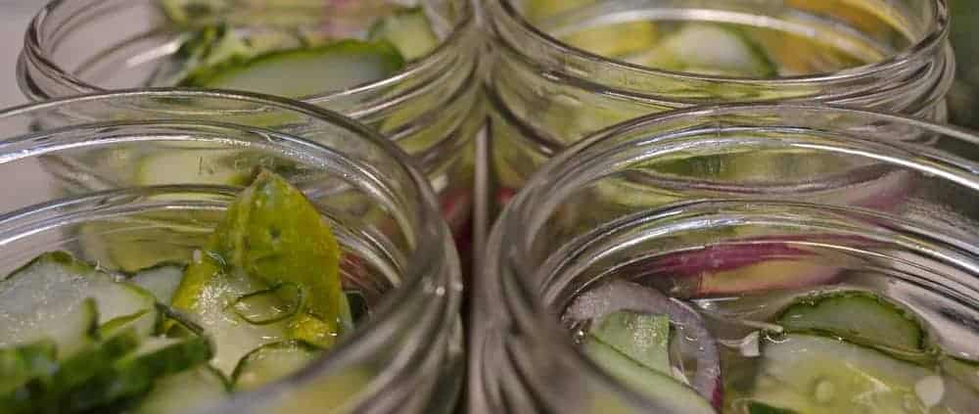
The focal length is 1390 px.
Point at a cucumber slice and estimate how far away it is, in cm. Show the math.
Location: (303, 69)
Edge pixels: (180, 83), (403, 60)
Size in pixels = sqrt((403 - 180)^2 + (83 - 60)^2) = 224 px
Actual size: about 4.2 cm
Distance = focal length * actual size / size in pixels = 1390 * 4.2 / 224 = 26.1 cm
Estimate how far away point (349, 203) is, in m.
0.212
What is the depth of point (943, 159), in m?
0.215
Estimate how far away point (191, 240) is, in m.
0.222
